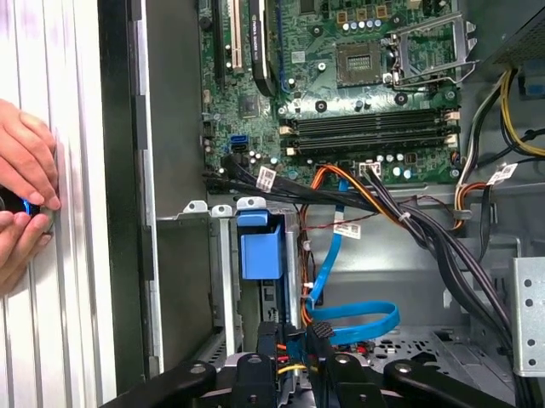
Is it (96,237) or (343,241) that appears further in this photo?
(96,237)

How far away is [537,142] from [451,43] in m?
0.120

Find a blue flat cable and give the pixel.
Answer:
(366,332)

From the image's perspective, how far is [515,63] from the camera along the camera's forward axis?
27.9 cm

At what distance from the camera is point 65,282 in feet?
1.299

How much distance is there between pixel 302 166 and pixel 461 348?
0.220 metres

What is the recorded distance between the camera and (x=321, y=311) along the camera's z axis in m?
0.238

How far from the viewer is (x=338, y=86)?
1.068ft

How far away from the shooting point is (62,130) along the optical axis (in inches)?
15.64

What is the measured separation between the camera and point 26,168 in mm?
364

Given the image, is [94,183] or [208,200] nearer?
[208,200]

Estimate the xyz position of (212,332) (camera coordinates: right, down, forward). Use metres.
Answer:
(-0.059, 0.128, 0.345)

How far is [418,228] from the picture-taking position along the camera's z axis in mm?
261

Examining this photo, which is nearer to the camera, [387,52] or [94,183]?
[387,52]

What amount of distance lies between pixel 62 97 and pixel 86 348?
0.977 ft

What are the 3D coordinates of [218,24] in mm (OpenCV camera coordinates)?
(-53, -186, 340)

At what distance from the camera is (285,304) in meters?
0.205

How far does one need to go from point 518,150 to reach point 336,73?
171 millimetres
